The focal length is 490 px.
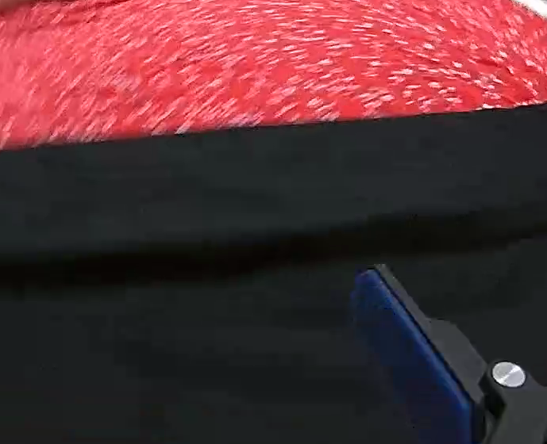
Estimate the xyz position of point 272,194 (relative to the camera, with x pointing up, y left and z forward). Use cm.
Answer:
(1.9, 0.1, 35.0)

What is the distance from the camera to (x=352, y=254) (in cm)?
31.3

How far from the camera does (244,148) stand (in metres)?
0.404

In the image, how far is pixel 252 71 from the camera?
1.768 ft

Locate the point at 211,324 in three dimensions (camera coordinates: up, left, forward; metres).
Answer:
(-0.062, 0.035, 0.289)

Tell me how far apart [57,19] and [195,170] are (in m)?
0.640

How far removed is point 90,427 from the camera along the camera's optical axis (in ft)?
0.770

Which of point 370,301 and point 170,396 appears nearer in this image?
point 370,301

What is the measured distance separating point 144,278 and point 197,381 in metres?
0.092

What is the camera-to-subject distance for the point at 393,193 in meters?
0.336

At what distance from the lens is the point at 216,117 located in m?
0.475

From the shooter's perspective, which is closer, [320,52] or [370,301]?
[370,301]

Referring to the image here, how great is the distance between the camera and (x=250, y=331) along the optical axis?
0.282 metres

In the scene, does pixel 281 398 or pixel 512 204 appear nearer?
pixel 281 398

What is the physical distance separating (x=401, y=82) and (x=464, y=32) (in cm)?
15.9

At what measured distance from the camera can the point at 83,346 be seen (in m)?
0.281

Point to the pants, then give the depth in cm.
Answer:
(192, 292), 31.1 cm

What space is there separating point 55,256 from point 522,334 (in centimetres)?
30.4
